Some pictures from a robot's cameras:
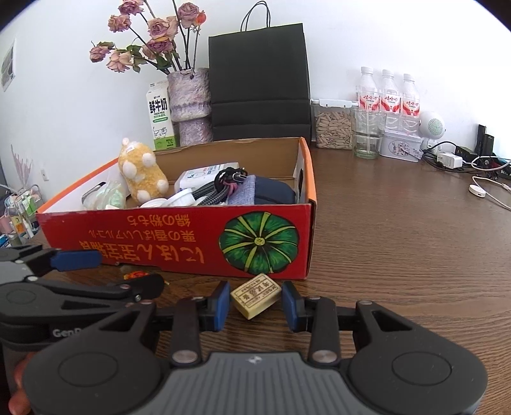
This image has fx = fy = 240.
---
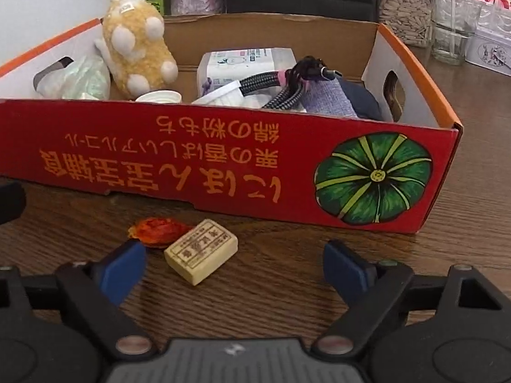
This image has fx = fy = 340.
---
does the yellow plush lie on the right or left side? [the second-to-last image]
Left
